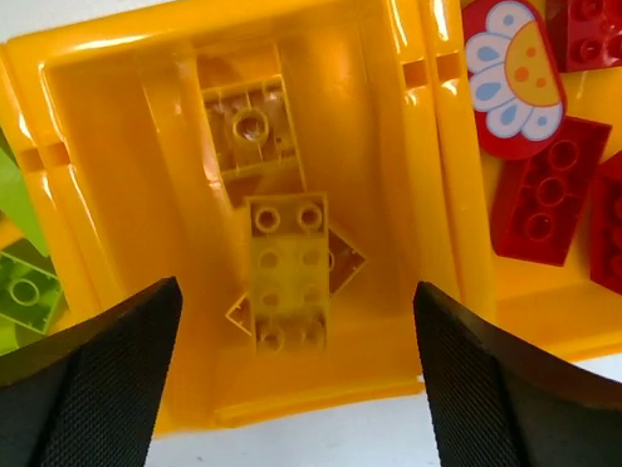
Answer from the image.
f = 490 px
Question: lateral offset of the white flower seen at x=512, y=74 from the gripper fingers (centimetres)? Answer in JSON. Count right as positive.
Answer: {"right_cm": 7.9}

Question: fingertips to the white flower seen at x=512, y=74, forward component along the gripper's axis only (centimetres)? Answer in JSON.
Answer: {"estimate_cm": 8.2}

